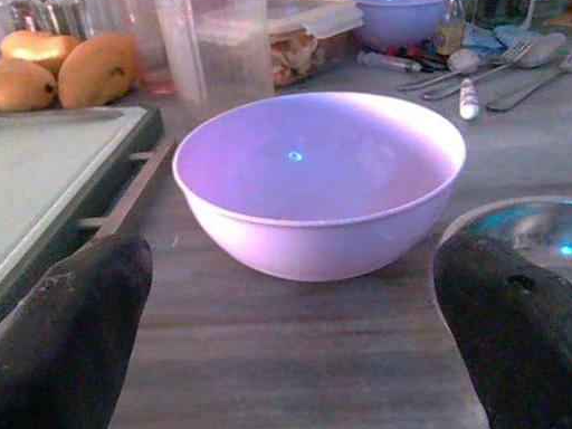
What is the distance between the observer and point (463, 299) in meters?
0.087

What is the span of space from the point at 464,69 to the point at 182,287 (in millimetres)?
378

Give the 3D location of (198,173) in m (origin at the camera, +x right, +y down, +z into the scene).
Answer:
(-0.046, -0.021, 0.240)

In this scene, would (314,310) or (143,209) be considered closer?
(314,310)

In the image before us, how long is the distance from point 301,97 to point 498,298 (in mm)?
228

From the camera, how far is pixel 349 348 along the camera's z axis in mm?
199

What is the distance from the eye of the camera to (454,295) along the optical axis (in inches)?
3.58

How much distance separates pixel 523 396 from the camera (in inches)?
2.73

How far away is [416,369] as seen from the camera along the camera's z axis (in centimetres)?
18.7

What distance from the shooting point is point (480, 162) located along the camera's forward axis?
32.5 centimetres

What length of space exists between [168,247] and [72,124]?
206 millimetres

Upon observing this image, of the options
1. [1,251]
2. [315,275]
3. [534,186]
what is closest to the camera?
[315,275]

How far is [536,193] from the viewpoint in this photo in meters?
0.288

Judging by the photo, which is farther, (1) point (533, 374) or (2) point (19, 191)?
(2) point (19, 191)

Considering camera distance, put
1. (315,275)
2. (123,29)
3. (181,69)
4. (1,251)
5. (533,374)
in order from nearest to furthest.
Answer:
(533,374) → (315,275) → (1,251) → (181,69) → (123,29)

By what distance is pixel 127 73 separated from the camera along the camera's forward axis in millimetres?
500

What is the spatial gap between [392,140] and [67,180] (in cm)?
21.9

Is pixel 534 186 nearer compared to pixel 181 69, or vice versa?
pixel 534 186

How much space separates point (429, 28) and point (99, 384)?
537mm

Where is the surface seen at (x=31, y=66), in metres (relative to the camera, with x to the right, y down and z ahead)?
(-0.259, -0.151, 0.457)

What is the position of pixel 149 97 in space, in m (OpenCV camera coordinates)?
(-0.150, -0.127, 0.496)

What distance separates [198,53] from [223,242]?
0.685 feet

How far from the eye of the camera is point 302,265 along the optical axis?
19.3 centimetres
